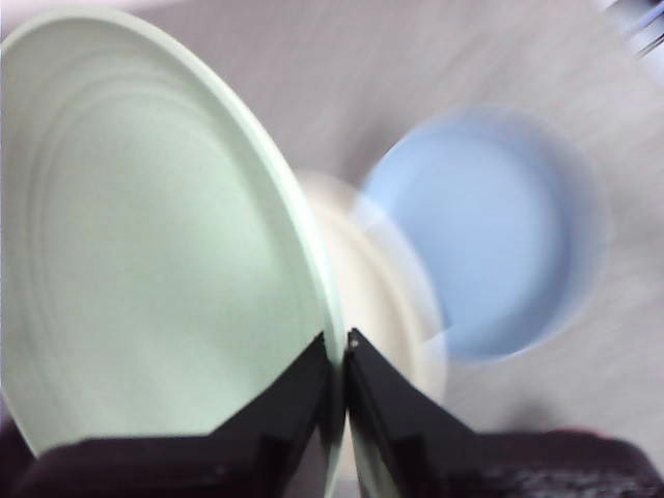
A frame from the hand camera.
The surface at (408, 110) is 0.0 inches above the table.
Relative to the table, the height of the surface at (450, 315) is 2.2 inches.
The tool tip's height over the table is 11.5 inches.
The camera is 16.6 inches above the table.
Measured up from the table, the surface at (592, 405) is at 0.0 inches.
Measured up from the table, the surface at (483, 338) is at 2.7 inches.
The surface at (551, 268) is 4.9 inches above the table.
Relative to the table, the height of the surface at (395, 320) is 6.4 inches.
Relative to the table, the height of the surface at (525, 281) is 4.2 inches.
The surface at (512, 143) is 6.1 inches above the table.
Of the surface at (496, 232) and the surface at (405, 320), the surface at (496, 232) is lower.
